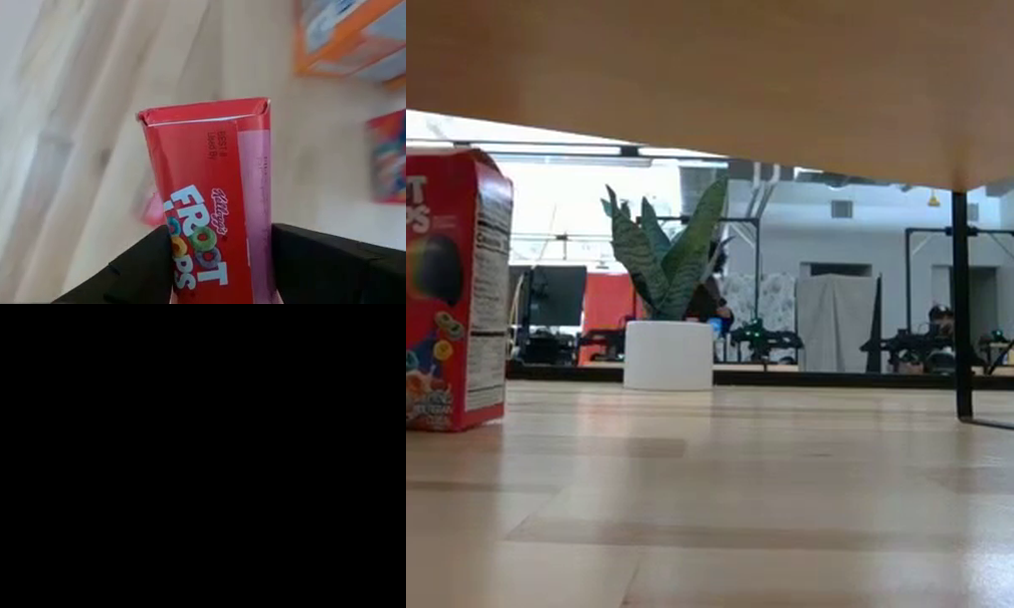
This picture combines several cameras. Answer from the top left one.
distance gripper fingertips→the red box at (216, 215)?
1.9 cm

